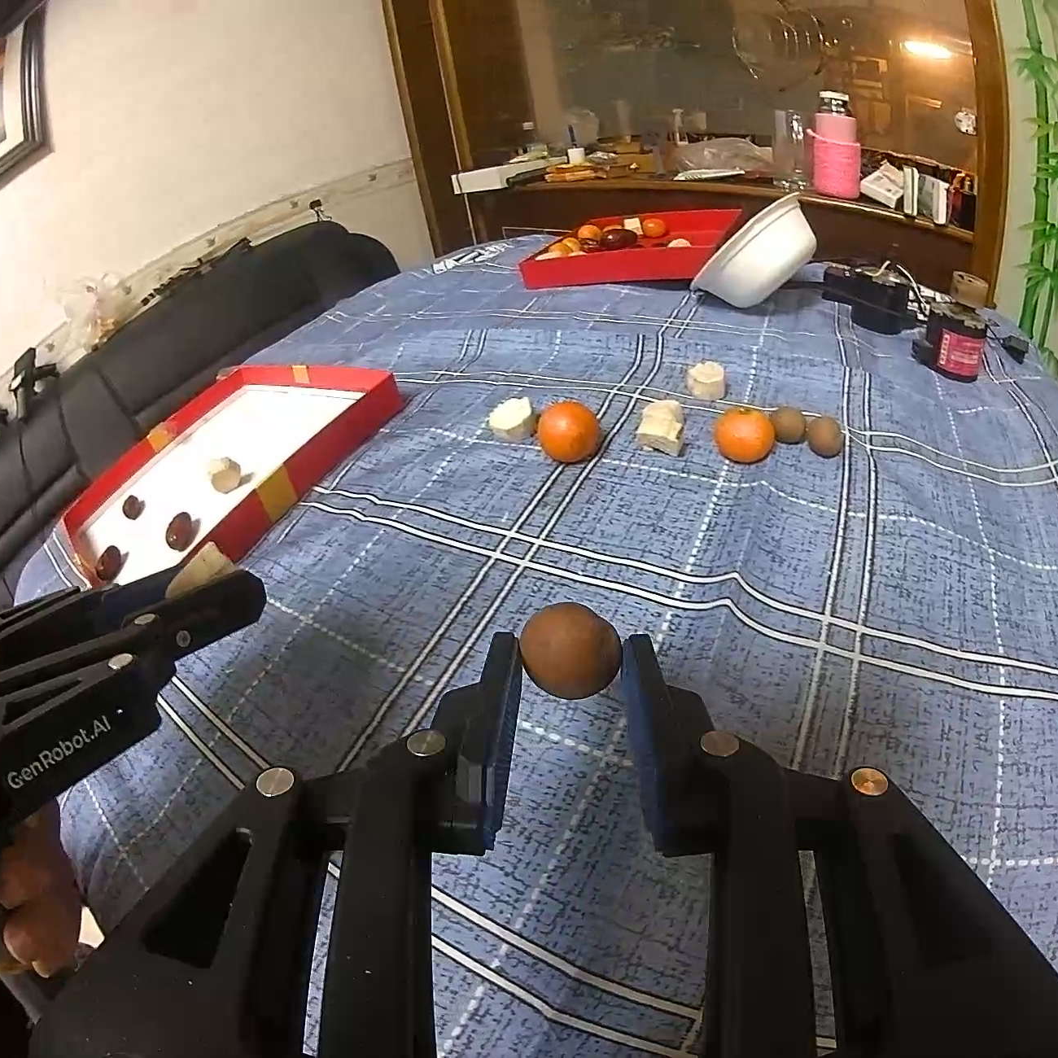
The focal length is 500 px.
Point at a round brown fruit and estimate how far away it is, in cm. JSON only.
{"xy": [567, 644], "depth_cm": 10.6}
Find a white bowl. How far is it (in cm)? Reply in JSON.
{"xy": [776, 240], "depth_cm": 34.1}
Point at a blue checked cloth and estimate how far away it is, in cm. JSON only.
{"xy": [938, 604], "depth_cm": 17.3}
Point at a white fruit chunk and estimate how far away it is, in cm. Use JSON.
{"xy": [513, 420], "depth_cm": 29.3}
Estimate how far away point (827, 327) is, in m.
0.383
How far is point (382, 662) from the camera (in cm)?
19.5
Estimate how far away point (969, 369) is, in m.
0.298
